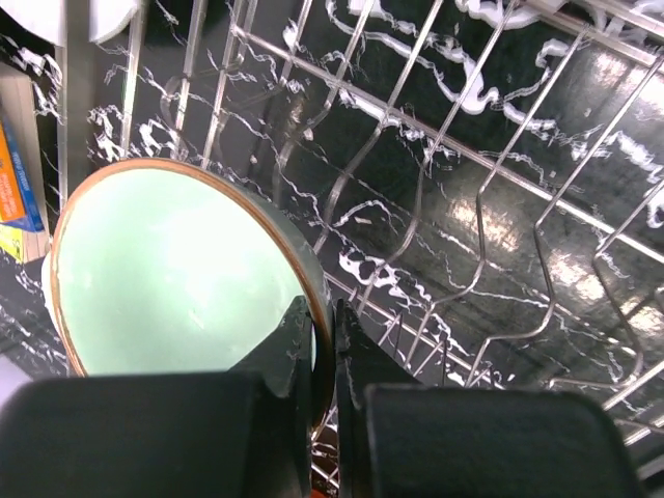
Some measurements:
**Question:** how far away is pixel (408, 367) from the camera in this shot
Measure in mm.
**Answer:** Approximately 84 millimetres.

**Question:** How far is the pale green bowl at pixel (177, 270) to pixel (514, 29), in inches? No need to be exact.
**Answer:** Approximately 7 inches.

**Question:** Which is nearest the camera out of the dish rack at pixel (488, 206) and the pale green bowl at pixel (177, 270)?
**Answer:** The pale green bowl.

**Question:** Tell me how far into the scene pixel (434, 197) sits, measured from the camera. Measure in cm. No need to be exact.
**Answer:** Approximately 24 centimetres.

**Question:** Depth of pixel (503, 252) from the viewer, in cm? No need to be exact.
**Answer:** Approximately 23 centimetres.

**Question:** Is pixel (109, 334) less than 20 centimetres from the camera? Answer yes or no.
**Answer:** Yes.

